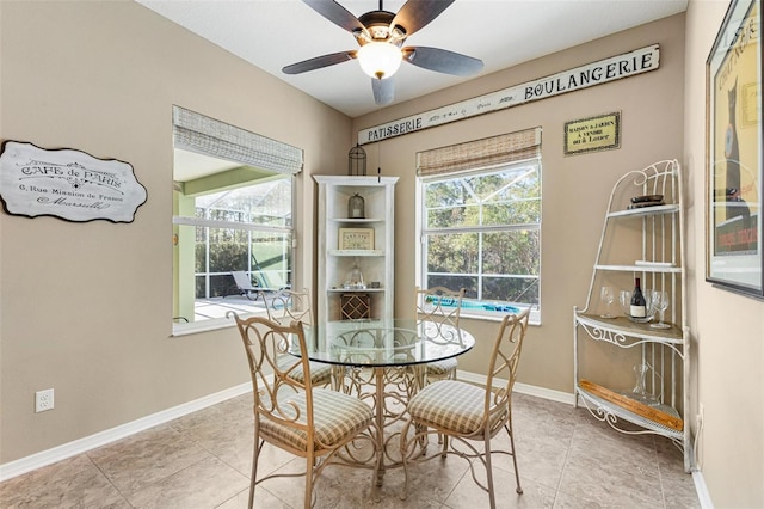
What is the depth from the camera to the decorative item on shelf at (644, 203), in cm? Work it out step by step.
Opposite edges: (627, 206), (664, 201)
Physical span across the view ~ 25.0 cm
Apparent span = sqrt((664 - 627)**2 + (206 - 201)**2) = 37 px
Focal length ~ 340 px
Depth = focal length * physical span / apparent span = 340 * 25.0 / 37 = 229.7 cm
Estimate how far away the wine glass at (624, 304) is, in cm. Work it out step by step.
Opposite edges: (626, 290), (623, 314)
Physical span across the view ~ 17.5 cm
Apparent span = sqrt((626 - 623)**2 + (314 - 290)**2) = 24 px
Depth = focal length * physical span / apparent span = 340 * 17.5 / 24 = 247.9 cm
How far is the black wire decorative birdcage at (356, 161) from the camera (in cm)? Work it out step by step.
Opposite edges: (357, 143), (356, 175)
Physical span across the view ~ 39.0 cm
Apparent span = sqrt((357 - 356)**2 + (175 - 143)**2) = 32 px
Depth = focal length * physical span / apparent span = 340 * 39.0 / 32 = 414.4 cm
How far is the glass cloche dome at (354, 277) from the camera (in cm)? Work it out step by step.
Opposite edges: (356, 261), (355, 290)
Physical span across the view ~ 32.7 cm
Apparent span = sqrt((356 - 355)**2 + (290 - 261)**2) = 29 px
Depth = focal length * physical span / apparent span = 340 * 32.7 / 29 = 383.4 cm
